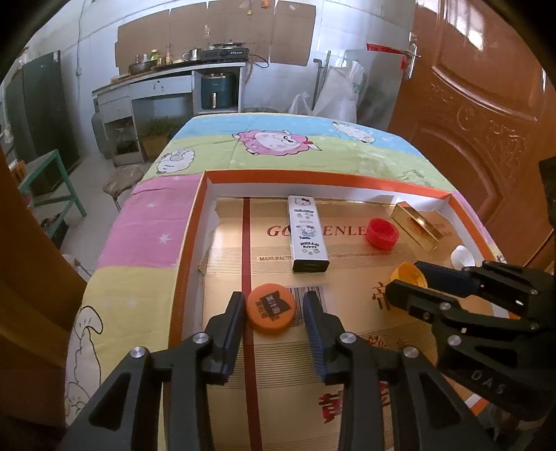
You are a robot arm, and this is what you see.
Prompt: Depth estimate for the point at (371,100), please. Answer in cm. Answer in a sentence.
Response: The range from the camera to the point at (371,100) is 113.8 centimeters.

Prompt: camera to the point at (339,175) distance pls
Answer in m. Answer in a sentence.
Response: The depth of the point at (339,175) is 0.190 meters.

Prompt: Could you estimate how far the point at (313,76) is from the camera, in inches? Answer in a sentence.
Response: In this image, the depth of the point at (313,76) is roughly 55.6 inches.

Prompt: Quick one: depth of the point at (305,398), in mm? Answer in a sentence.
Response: The estimated depth of the point at (305,398) from the camera is 96 millimeters.

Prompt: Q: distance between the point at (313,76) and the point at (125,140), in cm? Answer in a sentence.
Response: The distance separating the point at (313,76) and the point at (125,140) is roughly 170.4 centimeters.

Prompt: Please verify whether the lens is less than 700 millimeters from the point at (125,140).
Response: no

